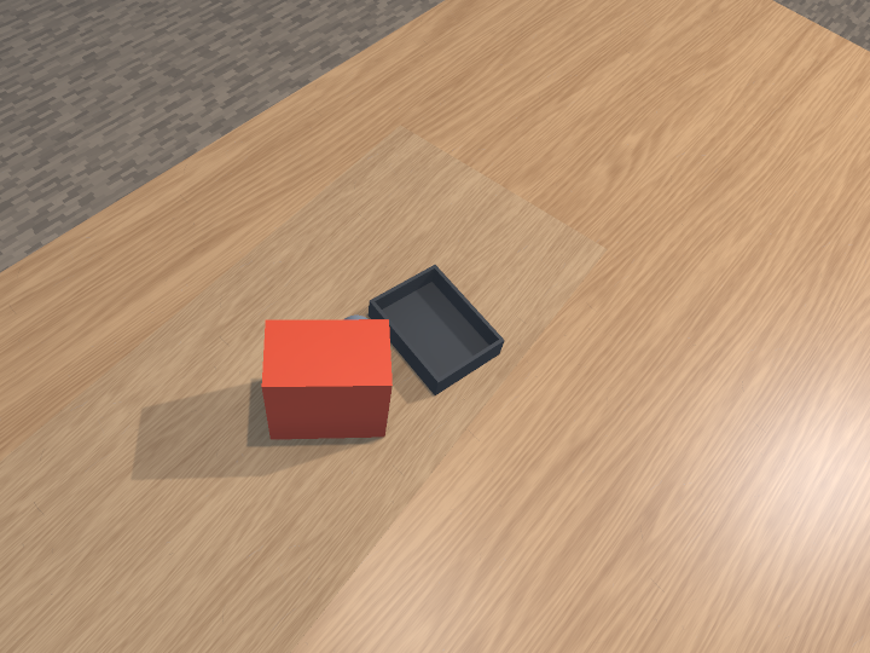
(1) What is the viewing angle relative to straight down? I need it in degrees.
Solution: 34
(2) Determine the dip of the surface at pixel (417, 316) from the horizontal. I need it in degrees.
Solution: 0
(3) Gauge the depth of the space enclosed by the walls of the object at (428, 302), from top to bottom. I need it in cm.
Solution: 2
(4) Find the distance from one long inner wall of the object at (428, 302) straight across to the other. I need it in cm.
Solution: 8
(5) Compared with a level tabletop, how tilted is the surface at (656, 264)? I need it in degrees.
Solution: 0
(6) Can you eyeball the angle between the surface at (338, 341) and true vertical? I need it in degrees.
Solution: 90
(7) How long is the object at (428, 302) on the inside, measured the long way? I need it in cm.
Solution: 10
